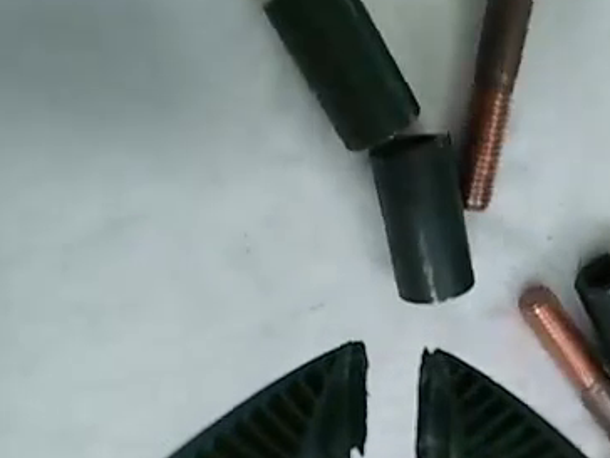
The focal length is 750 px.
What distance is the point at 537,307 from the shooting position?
6.63 inches

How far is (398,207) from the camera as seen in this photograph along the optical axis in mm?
154

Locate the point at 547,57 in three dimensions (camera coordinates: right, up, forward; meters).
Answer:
(0.054, 0.038, 0.164)

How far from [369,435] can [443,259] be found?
0.050 meters

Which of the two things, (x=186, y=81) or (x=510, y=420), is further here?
(x=186, y=81)

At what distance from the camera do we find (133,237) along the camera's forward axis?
16.0 centimetres

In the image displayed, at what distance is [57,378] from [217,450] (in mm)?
71

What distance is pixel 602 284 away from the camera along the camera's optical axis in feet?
0.547

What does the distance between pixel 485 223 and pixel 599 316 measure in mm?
34

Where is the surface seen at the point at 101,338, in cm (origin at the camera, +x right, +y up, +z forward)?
(-4.1, -2.2, 16.3)

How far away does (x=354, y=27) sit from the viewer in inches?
5.67

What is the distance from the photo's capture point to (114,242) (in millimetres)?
159

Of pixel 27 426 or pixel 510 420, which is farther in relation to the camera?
pixel 27 426

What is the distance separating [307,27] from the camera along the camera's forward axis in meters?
0.142

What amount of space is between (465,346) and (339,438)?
0.065 m

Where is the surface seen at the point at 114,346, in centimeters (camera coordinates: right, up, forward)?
(-3.9, -2.4, 16.4)

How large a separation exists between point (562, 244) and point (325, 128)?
0.063 m

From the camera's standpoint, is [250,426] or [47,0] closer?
[250,426]

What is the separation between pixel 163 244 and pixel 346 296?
41mm

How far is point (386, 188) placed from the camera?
0.506 ft

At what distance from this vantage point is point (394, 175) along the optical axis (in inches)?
6.00
